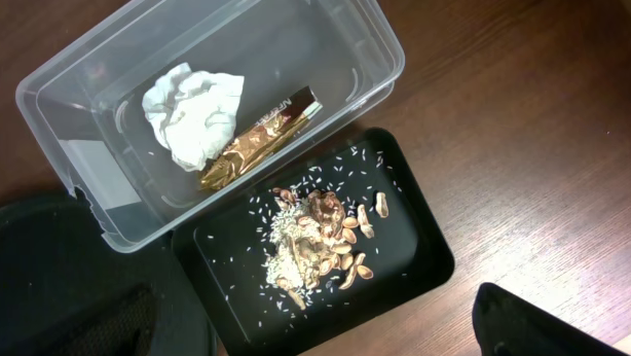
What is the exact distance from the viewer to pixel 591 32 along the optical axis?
0.385 m

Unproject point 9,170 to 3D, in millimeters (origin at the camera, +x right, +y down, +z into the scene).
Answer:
(-380, -10, 407)

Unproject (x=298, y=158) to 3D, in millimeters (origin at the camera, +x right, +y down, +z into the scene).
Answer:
(-20, -22, 394)

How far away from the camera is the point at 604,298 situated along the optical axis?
15.52 inches

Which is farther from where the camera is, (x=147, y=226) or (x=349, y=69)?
(x=349, y=69)

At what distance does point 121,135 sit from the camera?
1.298 ft

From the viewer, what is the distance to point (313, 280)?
1.299ft

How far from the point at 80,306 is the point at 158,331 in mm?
103

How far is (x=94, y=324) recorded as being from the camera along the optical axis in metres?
0.069

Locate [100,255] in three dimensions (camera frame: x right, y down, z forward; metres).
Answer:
(-0.263, 0.095, 0.403)

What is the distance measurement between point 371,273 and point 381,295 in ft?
0.098

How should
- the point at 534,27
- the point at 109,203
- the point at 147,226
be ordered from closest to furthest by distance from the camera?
the point at 109,203 < the point at 147,226 < the point at 534,27

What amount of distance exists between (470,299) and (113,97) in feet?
1.600

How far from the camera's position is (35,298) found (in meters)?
0.408

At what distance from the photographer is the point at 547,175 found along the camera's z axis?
391mm

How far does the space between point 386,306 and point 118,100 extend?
40.0cm

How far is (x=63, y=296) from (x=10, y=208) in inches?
4.82

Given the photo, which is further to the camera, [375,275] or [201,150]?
[375,275]

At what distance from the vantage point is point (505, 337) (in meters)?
0.080

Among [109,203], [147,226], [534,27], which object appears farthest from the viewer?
[534,27]

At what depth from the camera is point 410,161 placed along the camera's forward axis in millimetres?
394

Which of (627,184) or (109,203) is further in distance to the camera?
(627,184)

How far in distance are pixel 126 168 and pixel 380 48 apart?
325 mm
